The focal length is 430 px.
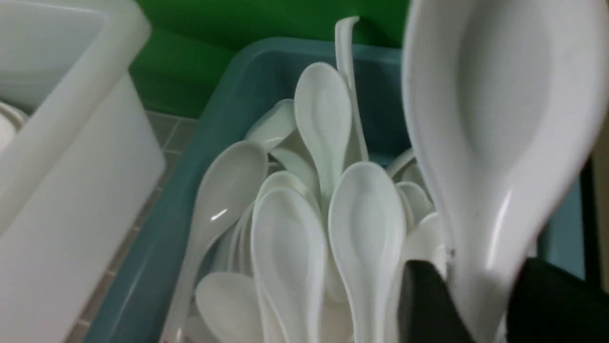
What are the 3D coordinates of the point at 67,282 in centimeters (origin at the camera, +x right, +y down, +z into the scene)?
(-16.2, 7.6, 29.8)

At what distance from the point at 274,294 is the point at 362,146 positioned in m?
0.109

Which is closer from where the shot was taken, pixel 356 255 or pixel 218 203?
pixel 356 255

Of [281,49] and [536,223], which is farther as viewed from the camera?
[281,49]

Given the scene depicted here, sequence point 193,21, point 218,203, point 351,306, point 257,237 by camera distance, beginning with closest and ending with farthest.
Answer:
point 351,306 < point 257,237 < point 218,203 < point 193,21

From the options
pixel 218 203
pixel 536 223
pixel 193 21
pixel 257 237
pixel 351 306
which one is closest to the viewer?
pixel 536 223

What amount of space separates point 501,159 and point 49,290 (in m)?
0.286

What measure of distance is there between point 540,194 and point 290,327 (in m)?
0.134

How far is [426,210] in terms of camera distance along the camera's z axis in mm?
226

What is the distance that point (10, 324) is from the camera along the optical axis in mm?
257

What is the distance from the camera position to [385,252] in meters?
0.211

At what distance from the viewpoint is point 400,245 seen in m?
0.209

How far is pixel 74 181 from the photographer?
0.277 meters

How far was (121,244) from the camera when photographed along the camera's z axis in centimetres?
34.6

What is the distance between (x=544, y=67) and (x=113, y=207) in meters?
0.299

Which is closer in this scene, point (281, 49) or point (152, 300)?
point (152, 300)

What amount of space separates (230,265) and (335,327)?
7.3 cm

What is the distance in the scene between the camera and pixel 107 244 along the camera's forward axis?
331 mm

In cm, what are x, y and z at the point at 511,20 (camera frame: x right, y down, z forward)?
(5.4, -3.9, 11.2)

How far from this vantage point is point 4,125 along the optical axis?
0.337m

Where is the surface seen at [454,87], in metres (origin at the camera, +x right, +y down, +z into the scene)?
(0.041, -0.023, 0.119)

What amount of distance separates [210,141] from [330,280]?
0.119 metres

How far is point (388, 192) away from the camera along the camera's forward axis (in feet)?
0.725
